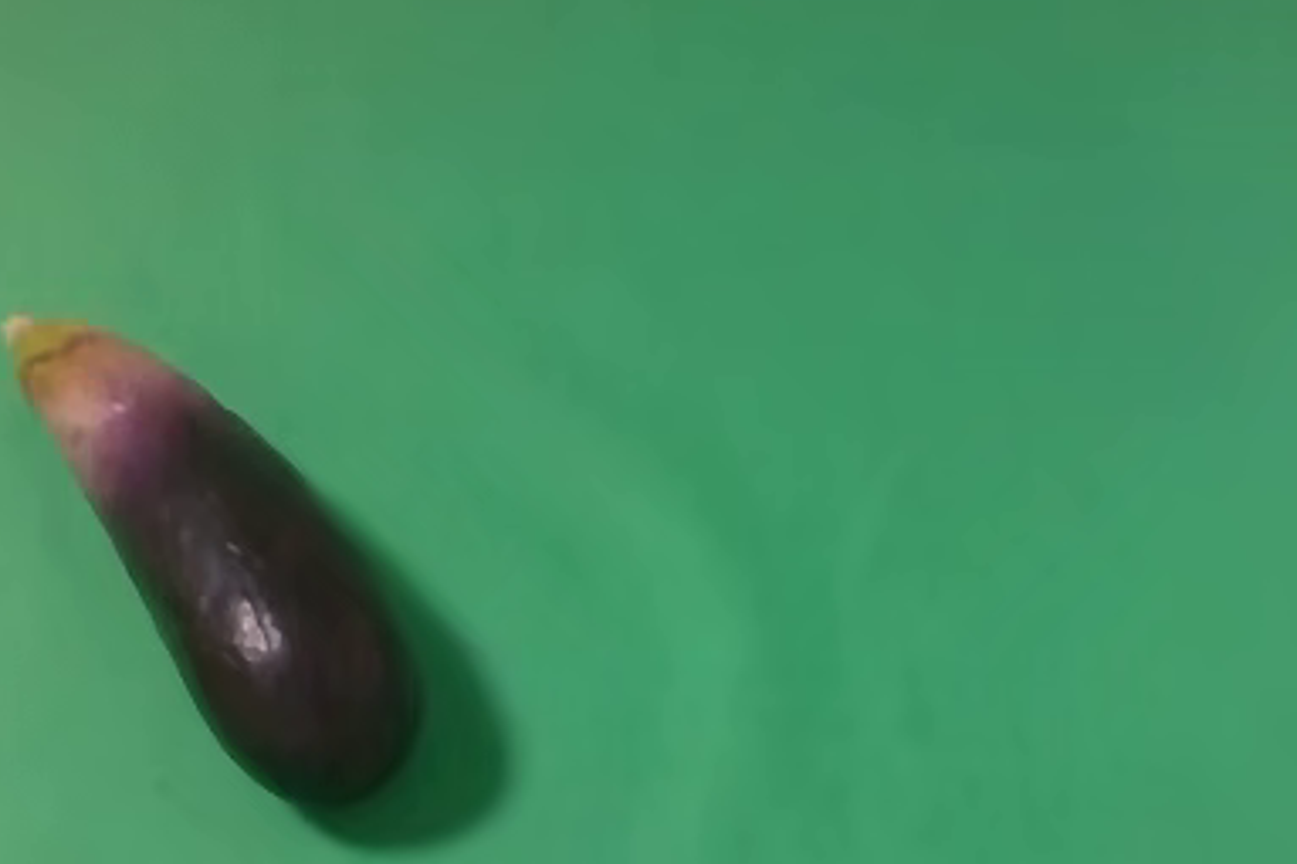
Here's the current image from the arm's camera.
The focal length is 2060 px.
The width across the eggplant works out to 1.5 in.
